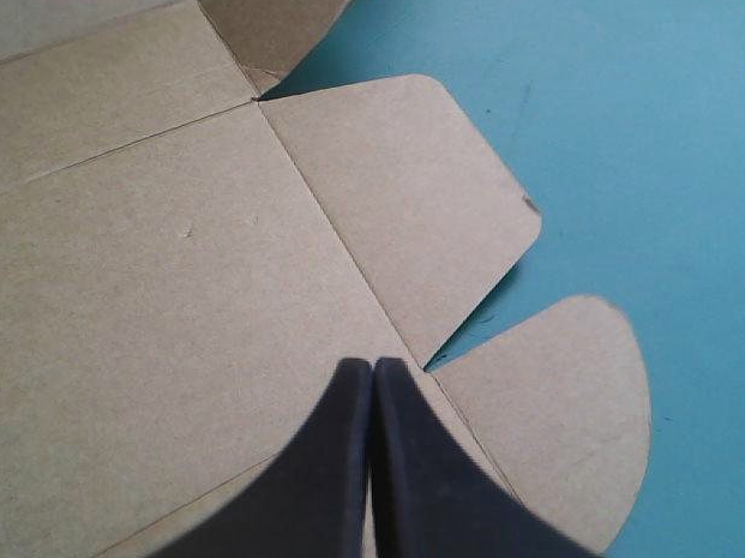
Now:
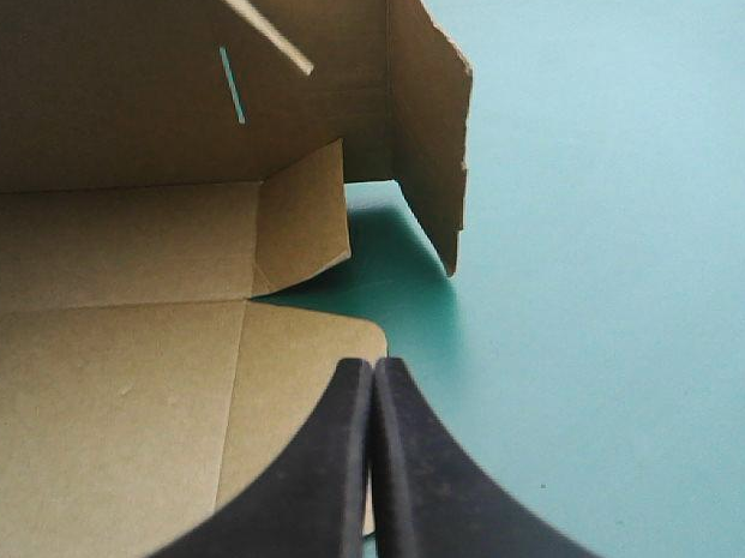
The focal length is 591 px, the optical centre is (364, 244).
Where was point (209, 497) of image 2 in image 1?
[215, 281]
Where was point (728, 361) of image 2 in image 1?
out of view
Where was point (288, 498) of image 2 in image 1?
on the gripper
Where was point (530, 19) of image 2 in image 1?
out of view
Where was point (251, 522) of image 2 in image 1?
on the gripper
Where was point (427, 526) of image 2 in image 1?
on the gripper
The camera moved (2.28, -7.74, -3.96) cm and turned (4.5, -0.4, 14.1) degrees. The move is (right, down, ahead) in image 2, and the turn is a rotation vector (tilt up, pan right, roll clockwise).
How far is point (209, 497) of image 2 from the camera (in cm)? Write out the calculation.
Match in image 1: (215, 281)
Lens distortion: small
With the camera's turn undone = (215, 281) rotated by (-4.5, 0.4, -14.1) degrees = (237, 363)
Parallax in y = 363 - 497 = -134 px
Pixels from centre = 363 - 244 = 119 px
Depth = (focal length * move down - pixels from centre * move ahead) / parallax = (591 * (-7.74) - 119 * (-3.96)) / (-134) = (-4574.34 - (-471.24)) / (-134) = -4103.1 / (-134) = 30.6 cm
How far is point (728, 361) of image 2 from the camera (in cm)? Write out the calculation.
Match in image 1: out of view, so can't triangulate
Estimated depth ≈ 34.4 cm
